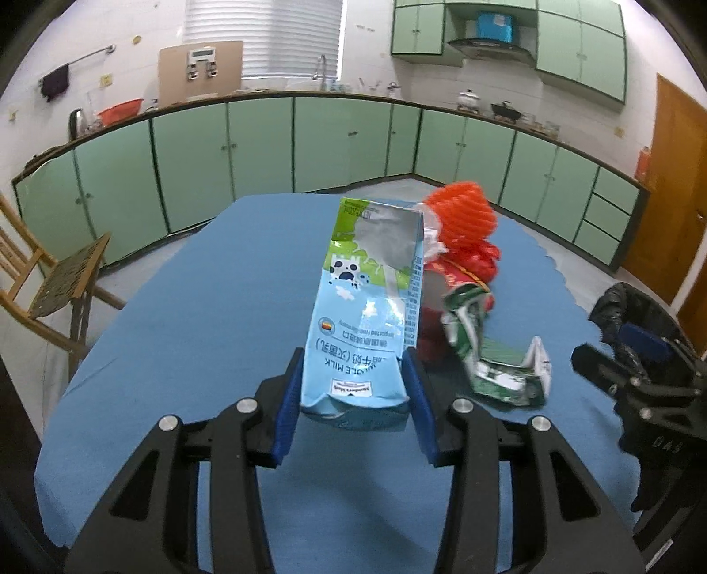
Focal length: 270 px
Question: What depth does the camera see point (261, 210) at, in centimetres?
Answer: approximately 43.0 centimetres

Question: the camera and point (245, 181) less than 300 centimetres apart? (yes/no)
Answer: yes

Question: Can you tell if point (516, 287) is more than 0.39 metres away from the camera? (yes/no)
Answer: no

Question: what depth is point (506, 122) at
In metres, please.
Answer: approximately 1.800 metres

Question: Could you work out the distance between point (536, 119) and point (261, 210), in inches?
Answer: approximately 93.8 inches

